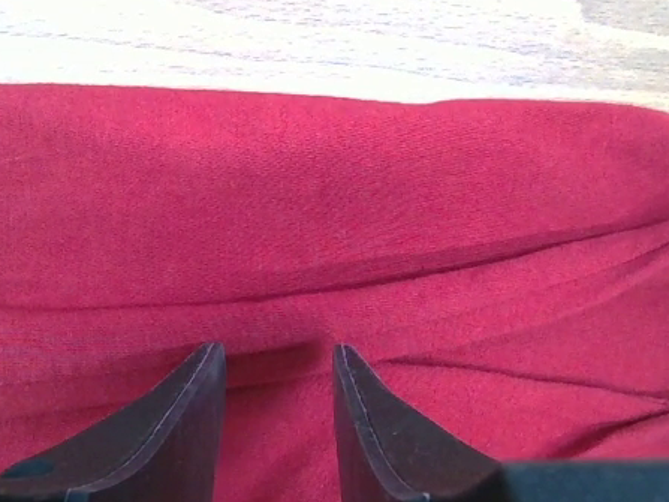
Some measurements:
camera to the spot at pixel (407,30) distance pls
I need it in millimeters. 185 mm
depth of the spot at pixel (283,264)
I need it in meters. 0.164 m
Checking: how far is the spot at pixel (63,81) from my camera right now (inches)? 6.1 in
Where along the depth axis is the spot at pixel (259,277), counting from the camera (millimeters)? 162 mm
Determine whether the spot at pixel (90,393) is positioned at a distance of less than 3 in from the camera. No
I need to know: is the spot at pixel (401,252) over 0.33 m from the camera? No
